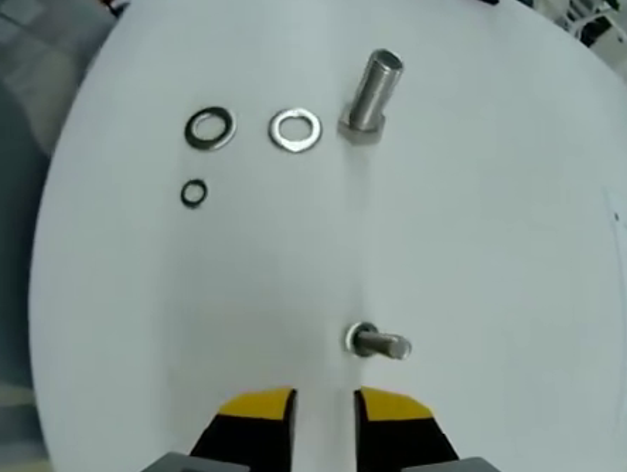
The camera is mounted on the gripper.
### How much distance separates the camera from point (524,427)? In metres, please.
About 0.154 m

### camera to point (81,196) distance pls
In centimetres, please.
About 16.5 cm

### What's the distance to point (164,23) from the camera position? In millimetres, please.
About 218 mm

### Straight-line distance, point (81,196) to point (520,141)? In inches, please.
About 14.3 in

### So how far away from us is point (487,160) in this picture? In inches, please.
About 8.2 in

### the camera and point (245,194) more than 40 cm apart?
No

